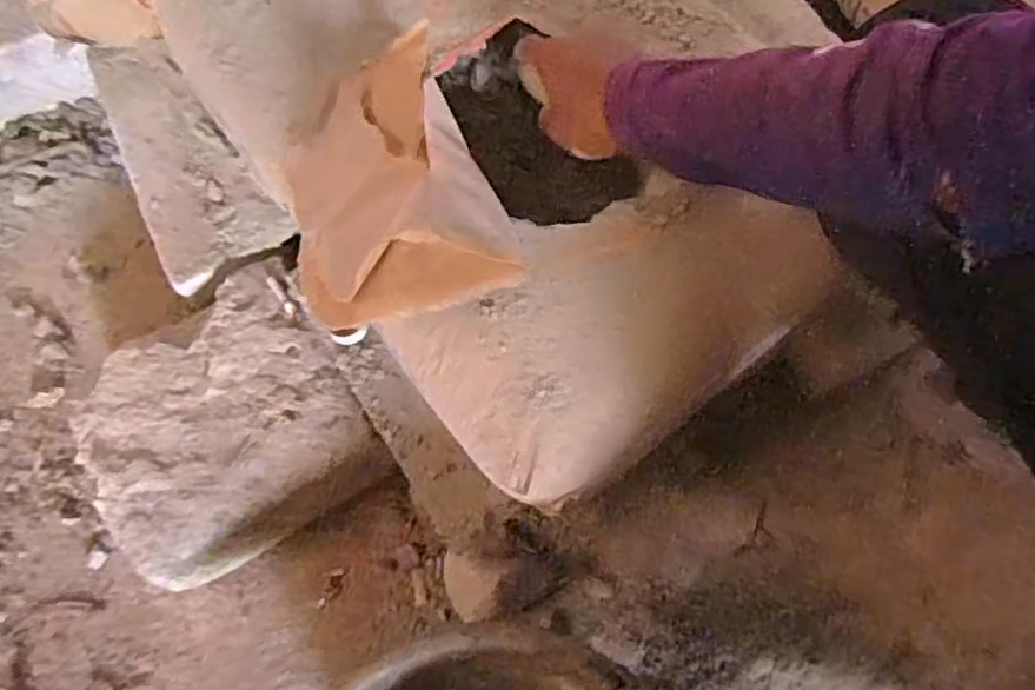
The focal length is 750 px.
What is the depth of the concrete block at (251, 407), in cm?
62.5
